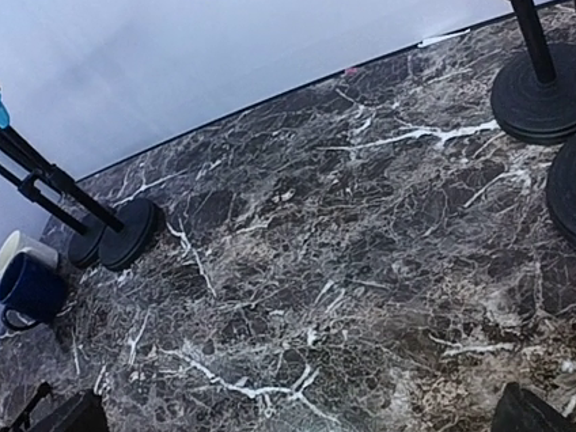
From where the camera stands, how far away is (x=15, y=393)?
612 millimetres

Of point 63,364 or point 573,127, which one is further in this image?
point 63,364

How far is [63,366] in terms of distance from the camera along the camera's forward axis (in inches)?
22.24

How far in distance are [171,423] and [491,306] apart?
0.300m

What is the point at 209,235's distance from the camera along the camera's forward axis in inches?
20.51

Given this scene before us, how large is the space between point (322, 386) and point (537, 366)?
0.515 feet

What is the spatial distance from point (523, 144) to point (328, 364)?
0.765ft

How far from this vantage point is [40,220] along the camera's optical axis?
0.931 metres

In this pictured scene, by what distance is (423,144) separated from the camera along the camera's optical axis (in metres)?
0.406

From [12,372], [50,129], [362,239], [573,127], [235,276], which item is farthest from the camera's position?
[50,129]

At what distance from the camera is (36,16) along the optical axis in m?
0.578

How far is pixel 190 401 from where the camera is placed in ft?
1.321

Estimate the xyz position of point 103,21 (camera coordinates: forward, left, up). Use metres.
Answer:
(0.569, 0.256, 0.264)

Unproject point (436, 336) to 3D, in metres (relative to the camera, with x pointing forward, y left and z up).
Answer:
(0.304, -0.102, -0.084)

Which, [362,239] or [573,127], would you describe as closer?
[573,127]

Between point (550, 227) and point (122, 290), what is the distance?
0.493m

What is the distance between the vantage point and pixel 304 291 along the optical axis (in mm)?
397

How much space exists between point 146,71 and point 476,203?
1.655ft

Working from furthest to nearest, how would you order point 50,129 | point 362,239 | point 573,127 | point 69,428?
1. point 50,129
2. point 362,239
3. point 573,127
4. point 69,428

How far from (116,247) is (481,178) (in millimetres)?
472

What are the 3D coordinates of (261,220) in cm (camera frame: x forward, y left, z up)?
(48.3, 2.7, -0.5)

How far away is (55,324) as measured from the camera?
63.9cm

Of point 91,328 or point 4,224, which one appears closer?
point 91,328
